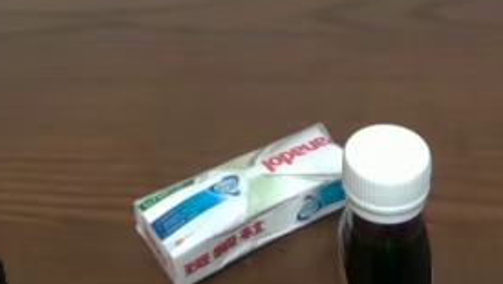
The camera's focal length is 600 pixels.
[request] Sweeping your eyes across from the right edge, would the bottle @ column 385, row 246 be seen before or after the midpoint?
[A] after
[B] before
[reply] B
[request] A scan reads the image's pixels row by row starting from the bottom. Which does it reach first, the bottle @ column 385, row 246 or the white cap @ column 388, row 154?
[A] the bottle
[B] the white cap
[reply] A
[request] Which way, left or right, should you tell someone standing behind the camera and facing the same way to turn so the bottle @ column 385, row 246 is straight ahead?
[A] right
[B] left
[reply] A
